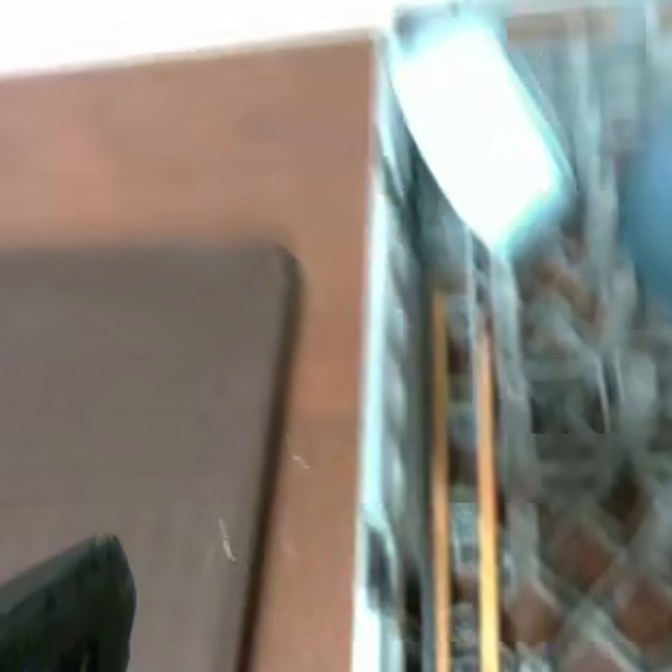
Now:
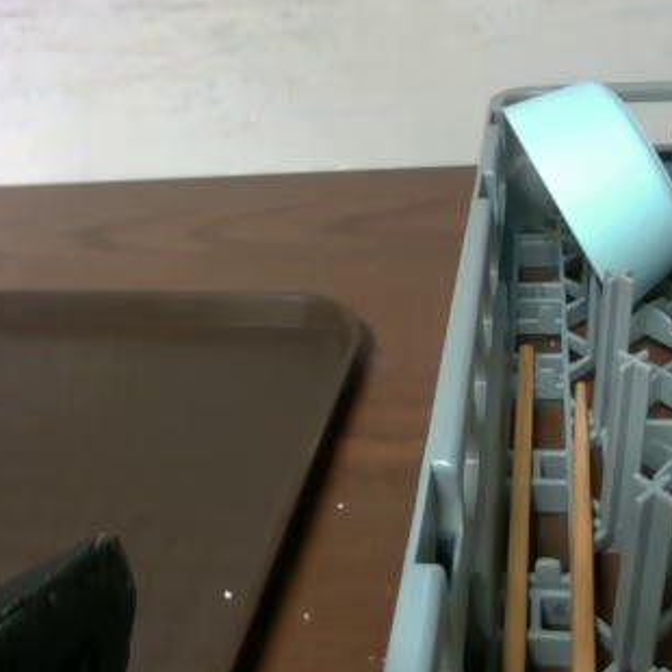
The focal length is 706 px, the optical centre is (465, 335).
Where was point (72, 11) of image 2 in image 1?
out of view
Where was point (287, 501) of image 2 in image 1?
[255, 461]
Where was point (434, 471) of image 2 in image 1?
[365, 525]
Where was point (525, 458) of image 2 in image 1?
[442, 410]
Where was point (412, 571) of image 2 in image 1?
[359, 615]
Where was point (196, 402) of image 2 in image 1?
[156, 363]
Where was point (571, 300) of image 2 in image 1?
hidden
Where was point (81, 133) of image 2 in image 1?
out of view
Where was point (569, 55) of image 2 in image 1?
out of view
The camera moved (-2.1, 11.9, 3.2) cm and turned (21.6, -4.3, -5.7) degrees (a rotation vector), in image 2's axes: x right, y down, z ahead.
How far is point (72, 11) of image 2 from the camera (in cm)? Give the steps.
In image 1: out of view, so can't triangulate
Estimated depth ~ 53.8 cm
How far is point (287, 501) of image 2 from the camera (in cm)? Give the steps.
In image 1: (255, 461)
Lens distortion: small
Without the rotation = (255, 461) rotated by (-21.6, 4.3, 5.7) degrees = (258, 741)
Disparity in y = 741 - 501 = 240 px
Pixels from centre = 741 - 335 = 406 px
Depth = (focal length * move down - pixels from centre * move ahead) / disparity = (706 * 11.9 - 406 * 3.2) / 240 = (8401.4 - 1299.2) / 240 = 7102.2 / 240 = 29.6 cm
